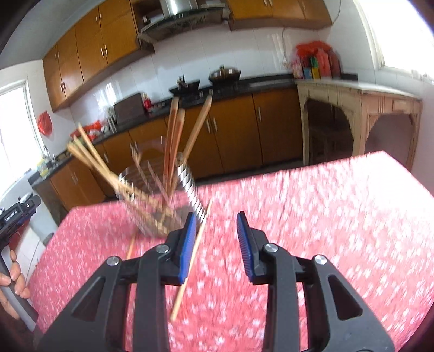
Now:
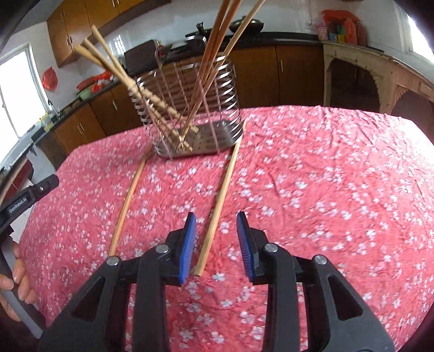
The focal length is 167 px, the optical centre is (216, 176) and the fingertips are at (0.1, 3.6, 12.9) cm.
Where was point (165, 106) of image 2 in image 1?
[144, 197]
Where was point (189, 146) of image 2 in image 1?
[166, 229]
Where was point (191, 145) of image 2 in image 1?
[168, 228]
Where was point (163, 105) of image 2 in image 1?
[143, 196]
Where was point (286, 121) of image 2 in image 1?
[245, 197]
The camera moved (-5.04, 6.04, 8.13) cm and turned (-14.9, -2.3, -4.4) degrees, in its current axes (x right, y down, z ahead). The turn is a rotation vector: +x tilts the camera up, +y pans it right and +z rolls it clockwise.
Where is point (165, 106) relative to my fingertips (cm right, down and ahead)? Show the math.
In image 1: (144, 197)
Lens distortion: too large to triangulate
Estimated depth ≈ 20.8 cm
Right of the camera ≈ -7.1 cm
Down from the camera ≈ -9.8 cm
Offset = (right, down, depth) - fingertips = (-7.1, -9.8, 20.8) - (0.1, 3.6, 12.9) = (-7.2, -13.4, 7.9) cm
Between the fingers? no
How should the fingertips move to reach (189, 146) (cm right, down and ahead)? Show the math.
In image 1: (166, 229)
Lens distortion: too large to triangulate
Estimated depth ≈ 25.0 cm
Right of the camera ≈ -4.1 cm
Down from the camera ≈ -4.7 cm
Offset = (right, down, depth) - fingertips = (-4.1, -4.7, 25.0) - (0.1, 3.6, 12.9) = (-4.2, -8.3, 12.1) cm
Between the fingers? no
